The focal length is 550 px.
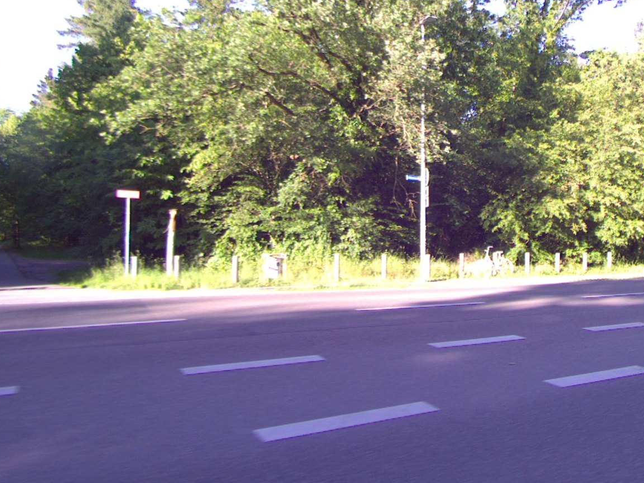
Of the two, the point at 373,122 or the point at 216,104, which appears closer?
the point at 216,104

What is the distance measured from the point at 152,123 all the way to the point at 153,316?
14526 mm

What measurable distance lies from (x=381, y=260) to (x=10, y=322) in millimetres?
12034

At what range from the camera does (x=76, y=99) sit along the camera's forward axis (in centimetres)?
4164

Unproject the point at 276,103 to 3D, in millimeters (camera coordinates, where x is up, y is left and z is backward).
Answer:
(4700, 1556, -19703)

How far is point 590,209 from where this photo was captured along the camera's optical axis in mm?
23042

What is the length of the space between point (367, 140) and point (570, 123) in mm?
9459

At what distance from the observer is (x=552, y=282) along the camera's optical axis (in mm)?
14133

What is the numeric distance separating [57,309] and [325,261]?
1067 centimetres

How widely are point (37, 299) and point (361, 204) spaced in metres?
13.5

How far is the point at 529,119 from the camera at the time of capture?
1148 inches

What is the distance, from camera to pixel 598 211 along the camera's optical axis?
23015 mm

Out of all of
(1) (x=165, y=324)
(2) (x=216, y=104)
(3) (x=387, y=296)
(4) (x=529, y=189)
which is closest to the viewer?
(1) (x=165, y=324)

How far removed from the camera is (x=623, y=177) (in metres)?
23.4

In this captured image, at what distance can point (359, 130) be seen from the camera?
880 inches

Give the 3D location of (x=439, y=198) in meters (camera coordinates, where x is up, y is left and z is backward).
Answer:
(1.82, -5.15, -23.60)

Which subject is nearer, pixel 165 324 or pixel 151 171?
pixel 165 324

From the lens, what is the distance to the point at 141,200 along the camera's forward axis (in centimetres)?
2195

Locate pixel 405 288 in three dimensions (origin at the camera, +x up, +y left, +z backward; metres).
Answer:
(-1.05, -1.97, -12.74)

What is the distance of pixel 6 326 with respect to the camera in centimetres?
793

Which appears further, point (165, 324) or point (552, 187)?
point (552, 187)

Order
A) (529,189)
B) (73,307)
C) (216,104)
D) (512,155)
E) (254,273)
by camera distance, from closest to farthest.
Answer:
(73,307) → (254,273) → (216,104) → (529,189) → (512,155)

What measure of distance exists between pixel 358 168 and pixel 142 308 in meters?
13.6
